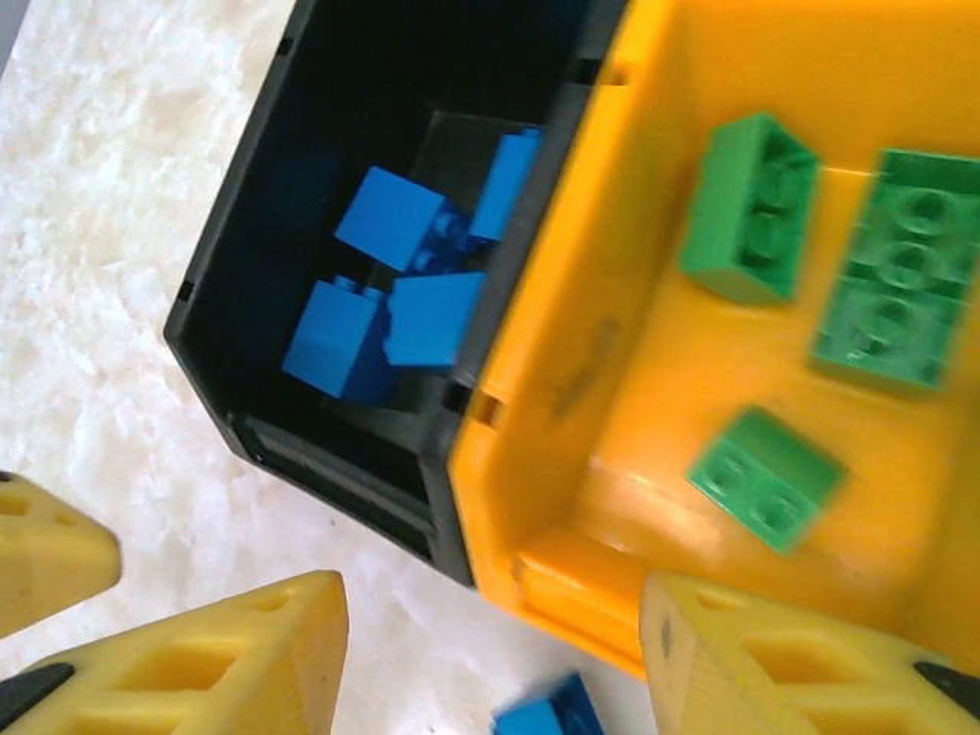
From the camera's perspective, if the gripper moves sideways to knock the green brick at (x=743, y=251) aside, is the gripper side farthest from the green brick at (x=743, y=251) its right or left?
Answer: left
Which of left or right would make the claim 'the green brick at (x=743, y=251) isn't on the gripper's ___' the truth, judging by the camera view?
Answer: left
